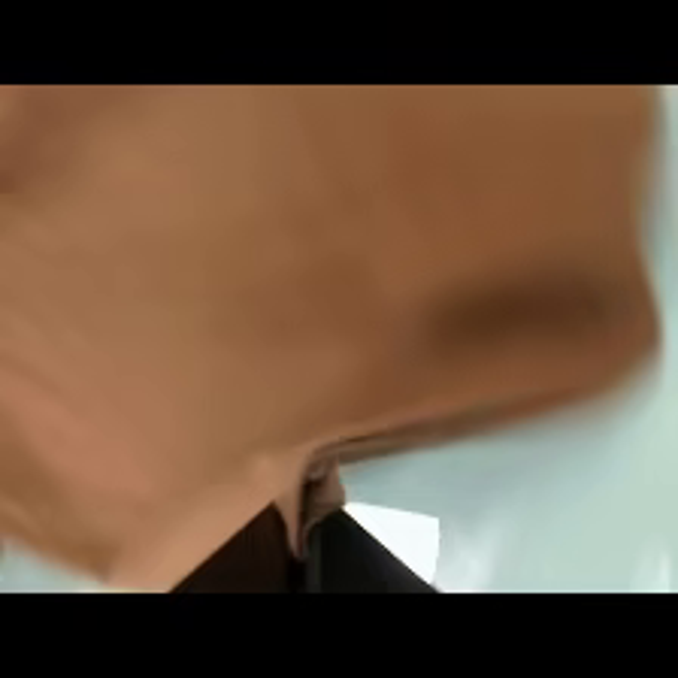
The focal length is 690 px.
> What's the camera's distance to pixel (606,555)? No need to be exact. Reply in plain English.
In camera coordinates, pixel (606,555) has a depth of 9 in.
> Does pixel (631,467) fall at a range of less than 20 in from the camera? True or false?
True.
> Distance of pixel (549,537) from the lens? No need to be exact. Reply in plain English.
Seen from the camera, pixel (549,537) lies at a depth of 9 in.
